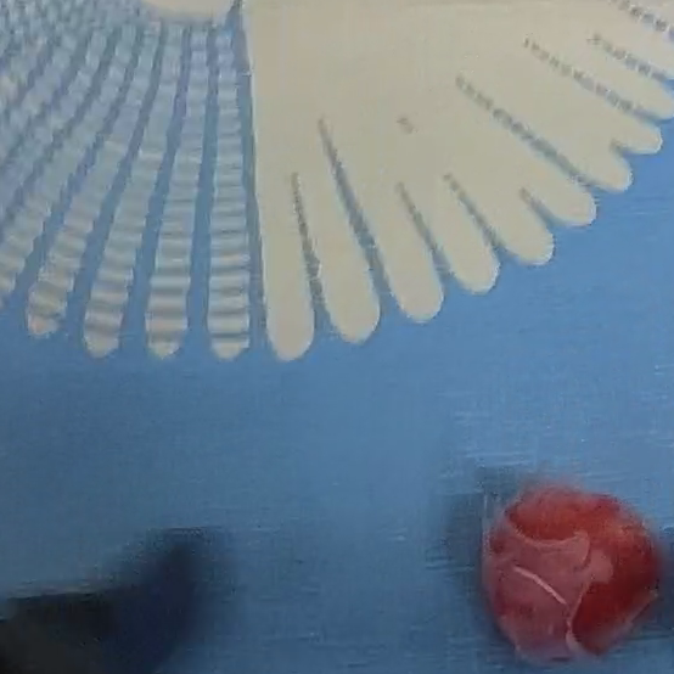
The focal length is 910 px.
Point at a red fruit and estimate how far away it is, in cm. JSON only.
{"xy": [572, 565], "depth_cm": 14.6}
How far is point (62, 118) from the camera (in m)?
0.21
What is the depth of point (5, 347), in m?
0.19
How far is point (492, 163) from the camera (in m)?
0.21
